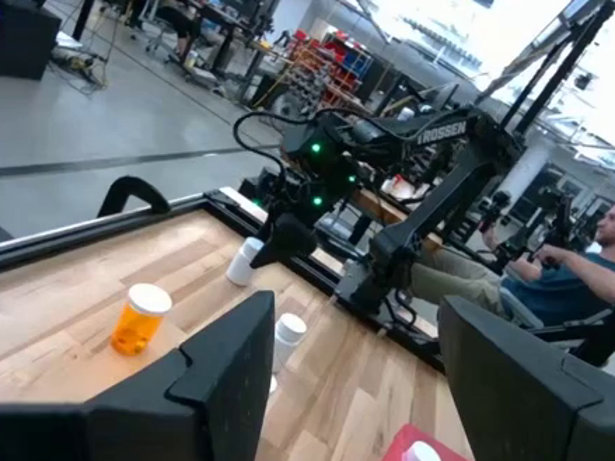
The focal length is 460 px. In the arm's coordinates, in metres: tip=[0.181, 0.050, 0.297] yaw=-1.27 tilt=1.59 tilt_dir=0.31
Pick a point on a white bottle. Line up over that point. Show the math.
White bottle: pixel (420, 460)
Going straight down, the gripper lands: below the picture
Offset right in the picture ≈ 0.238 m
Offset up in the picture ≈ 0.277 m
Picture right, in the arm's axes = (cos(yaw), sin(yaw)) = (cos(-1.27), sin(-1.27)) = (0.296, -0.955)
Picture up, in the arm's axes = (-sin(yaw), cos(yaw)) = (0.955, 0.296)
Move = offset right × picture right + offset up × picture up = 0.238 × (0.296, -0.955) + 0.277 × (0.955, 0.296) = (0.335, -0.145) m
Target = tip + move = (0.181, 0.050) + (0.335, -0.145) = (0.516, -0.095) m
Length of the move = √(0.335² + (-0.145)²) = 0.365 m
Lined up already (within 0.02 m)? 0.365 ≥ 0.02, so no
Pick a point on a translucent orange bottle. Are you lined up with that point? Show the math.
Translucent orange bottle: pixel (149, 303)
Going straight down, the gripper lands: below the picture
Offset right in the picture ≈ -0.085 m
Offset up in the picture ≈ 0.320 m
Picture right, in the arm's axes = (cos(yaw), sin(yaw)) = (cos(-1.27), sin(-1.27)) = (0.296, -0.955)
Picture up, in the arm's axes = (-sin(yaw), cos(yaw)) = (0.955, 0.296)
Move = offset right × picture right + offset up × picture up = -0.085 × (0.296, -0.955) + 0.320 × (0.955, 0.296) = (0.280, 0.176) m
Target = tip + move = (0.181, 0.050) + (0.280, 0.176) = (0.461, 0.226) m
Length of the move = √(0.280² + 0.176²) = 0.331 m
Lined up (within 0.02 m)? 0.331 ≥ 0.02, so no
